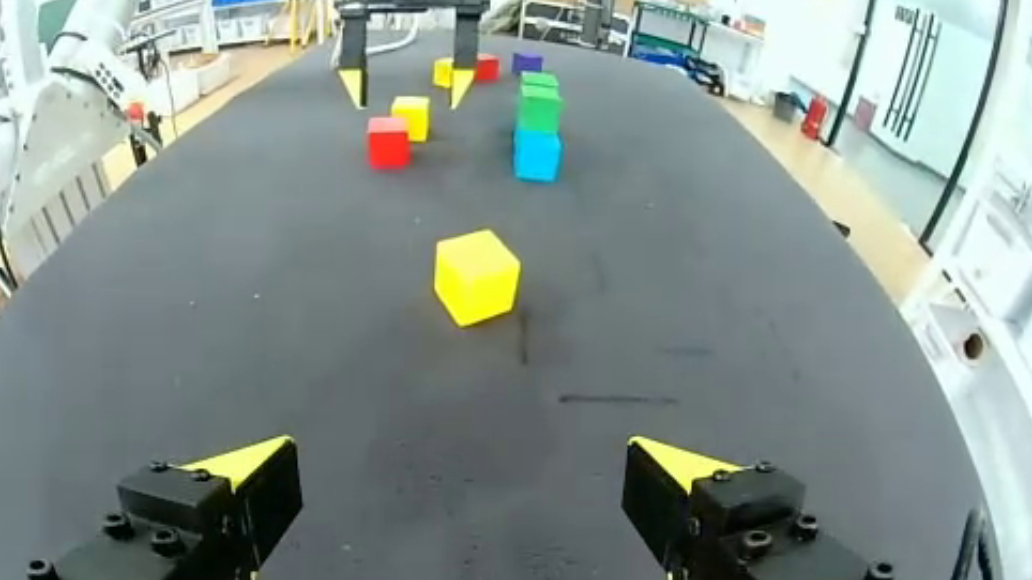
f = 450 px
Is the yellow cube seen at x=476, y=268 wider than what fits between fingers that open to 10 cm? Yes or no? Answer: no
Which way, up or down in the image, would the yellow cube seen at x=476, y=268 have to slide to end up at the blue cube seen at x=538, y=153? Answer: up
In comparison to the blue cube seen at x=538, y=153, how is the yellow cube seen at x=476, y=268 placed relative to the camera: closer or farther? Answer: closer
To end up at the green cube seen at x=538, y=108, does the yellow cube seen at x=476, y=268 have to move farther from the camera or closer to it? Answer: farther
Depth relative to the camera, the yellow cube seen at x=476, y=268 vs the red cube seen at x=390, y=150: closer or farther? Answer: closer
If the yellow cube seen at x=476, y=268 were slid to the green cube seen at x=538, y=108, which way would it move in the image, down or up? Answer: up
